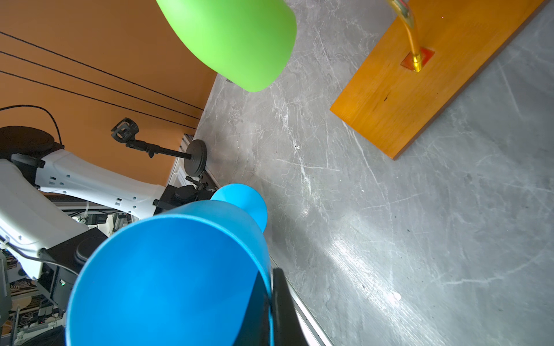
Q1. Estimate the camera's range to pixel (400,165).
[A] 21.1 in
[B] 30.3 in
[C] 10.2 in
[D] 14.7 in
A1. C

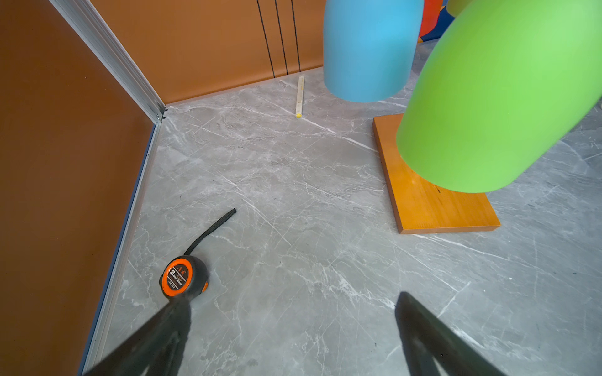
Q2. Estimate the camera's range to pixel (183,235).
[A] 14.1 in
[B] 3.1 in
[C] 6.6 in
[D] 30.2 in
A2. A

